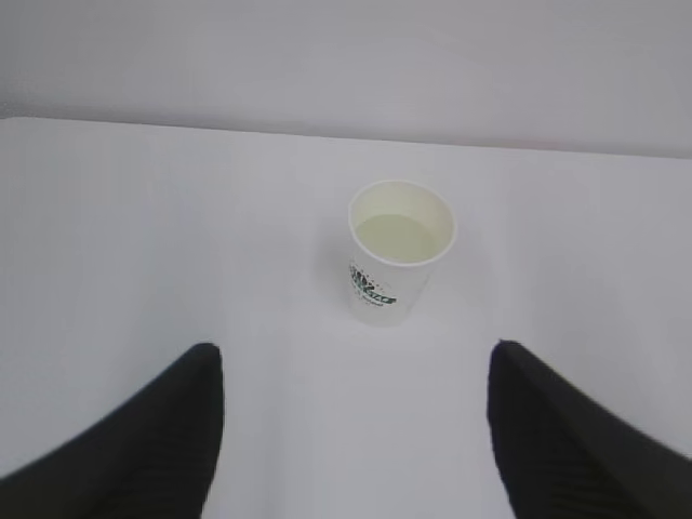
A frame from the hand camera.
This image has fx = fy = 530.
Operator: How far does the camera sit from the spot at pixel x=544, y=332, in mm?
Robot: 484 mm, roughly.
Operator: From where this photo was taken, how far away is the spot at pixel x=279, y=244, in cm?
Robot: 52.0 cm from the camera.
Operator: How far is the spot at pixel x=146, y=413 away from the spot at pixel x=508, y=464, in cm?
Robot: Looks like 6.7 cm.
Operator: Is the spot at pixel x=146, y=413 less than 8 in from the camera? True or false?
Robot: True
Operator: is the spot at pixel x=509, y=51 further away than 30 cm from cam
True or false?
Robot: True
